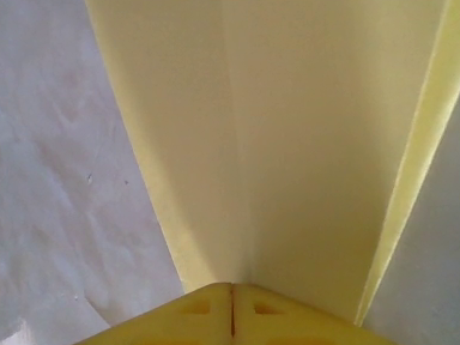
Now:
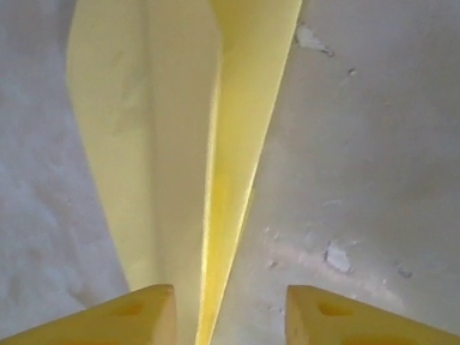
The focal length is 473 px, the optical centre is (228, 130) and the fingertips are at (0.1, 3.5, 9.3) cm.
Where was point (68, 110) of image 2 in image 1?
[88, 35]
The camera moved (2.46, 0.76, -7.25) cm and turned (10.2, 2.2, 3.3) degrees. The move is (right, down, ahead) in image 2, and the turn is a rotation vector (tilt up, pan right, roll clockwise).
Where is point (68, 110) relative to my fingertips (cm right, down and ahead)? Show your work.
In image 1: (88, 35)
Lens distortion: small
Corrected for the turn = (88, 35) rotated by (-10.2, -2.2, -3.3) degrees = (68, 128)
Shift in y = 128 - 110 = 18 px
Pixels from centre = 128 - 130 = -2 px
Depth = (focal length * move down - pixels from centre * move ahead) / shift = (473 * 0.76 - (-2) * (-7.25)) / 18 = (359.48 - 14.5) / 18 = 344.98 / 18 = 19.2 cm
Right of the camera = (x - centre x) * depth / focal length = (68 - 228) * 19.2 / 473 = -6.5 cm
Down from the camera = (y - centre y) * depth / focal length = (110 - 130) * 19.2 / 473 = -0.8 cm
Offset = (right, down, depth) - fingertips = (-6.5, -0.8, 19.2) - (0.1, 3.5, 9.3) = (-6.6, -4.3, 9.9) cm
Between the fingers? no
